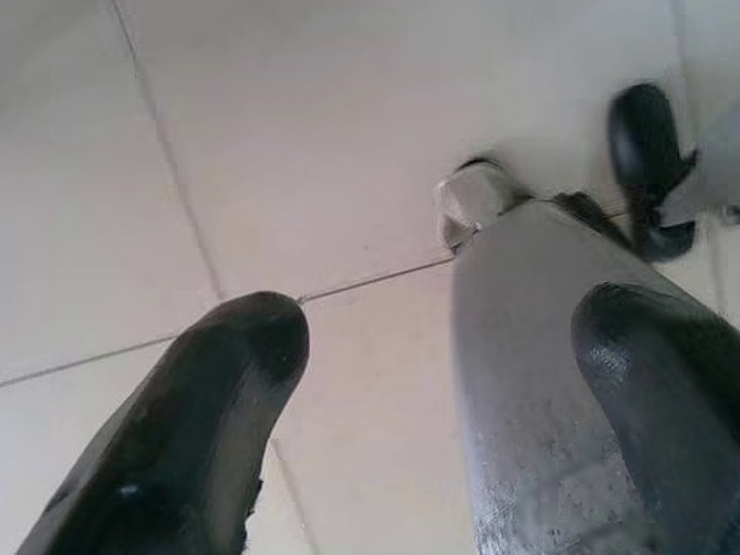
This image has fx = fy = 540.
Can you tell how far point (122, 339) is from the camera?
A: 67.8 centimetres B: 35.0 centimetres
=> A: 67.8 centimetres
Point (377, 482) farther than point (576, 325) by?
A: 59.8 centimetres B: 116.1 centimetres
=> A: 59.8 centimetres
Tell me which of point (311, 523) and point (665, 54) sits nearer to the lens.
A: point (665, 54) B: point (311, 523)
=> A: point (665, 54)
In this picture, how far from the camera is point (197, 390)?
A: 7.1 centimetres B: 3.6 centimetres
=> A: 7.1 centimetres
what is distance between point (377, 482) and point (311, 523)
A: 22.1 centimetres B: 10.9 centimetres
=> B: 10.9 centimetres
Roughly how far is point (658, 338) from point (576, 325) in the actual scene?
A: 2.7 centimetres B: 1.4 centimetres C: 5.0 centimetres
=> A: 2.7 centimetres
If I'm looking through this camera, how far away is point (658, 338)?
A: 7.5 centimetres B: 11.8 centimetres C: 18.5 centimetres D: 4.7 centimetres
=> A: 7.5 centimetres
